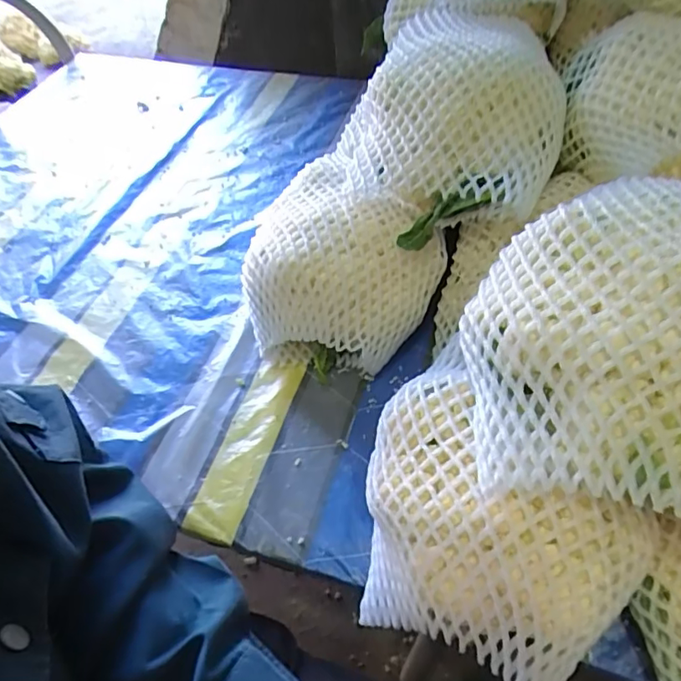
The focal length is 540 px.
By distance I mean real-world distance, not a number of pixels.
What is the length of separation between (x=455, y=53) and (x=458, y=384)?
287 millimetres

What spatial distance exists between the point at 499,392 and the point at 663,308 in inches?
3.89

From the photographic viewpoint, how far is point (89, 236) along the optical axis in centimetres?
68.0

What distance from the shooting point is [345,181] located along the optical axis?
1.665 feet

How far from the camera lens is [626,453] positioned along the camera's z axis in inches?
11.33

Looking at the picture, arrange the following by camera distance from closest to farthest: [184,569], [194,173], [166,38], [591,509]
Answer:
[591,509], [184,569], [194,173], [166,38]

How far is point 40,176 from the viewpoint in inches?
29.80

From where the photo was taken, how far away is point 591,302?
309mm

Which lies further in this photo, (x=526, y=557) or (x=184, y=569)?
(x=184, y=569)

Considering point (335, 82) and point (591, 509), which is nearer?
point (591, 509)

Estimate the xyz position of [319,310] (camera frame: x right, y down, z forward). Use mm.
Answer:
(-19, -27, 491)

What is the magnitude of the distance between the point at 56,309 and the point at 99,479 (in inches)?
12.03

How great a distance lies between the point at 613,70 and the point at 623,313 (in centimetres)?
26.8

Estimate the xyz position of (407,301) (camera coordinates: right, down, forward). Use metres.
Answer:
(0.061, -0.036, 0.499)

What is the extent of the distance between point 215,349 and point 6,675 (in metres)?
0.369

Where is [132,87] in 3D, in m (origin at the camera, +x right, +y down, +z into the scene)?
(-0.320, -0.390, 0.834)

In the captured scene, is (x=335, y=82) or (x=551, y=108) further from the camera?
(x=335, y=82)

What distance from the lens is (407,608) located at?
36.1cm

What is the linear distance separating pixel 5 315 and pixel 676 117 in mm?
676

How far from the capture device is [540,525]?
1.052ft

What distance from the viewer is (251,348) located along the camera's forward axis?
0.559 m

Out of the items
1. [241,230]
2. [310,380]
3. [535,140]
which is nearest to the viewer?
[535,140]

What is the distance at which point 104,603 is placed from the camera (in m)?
0.305
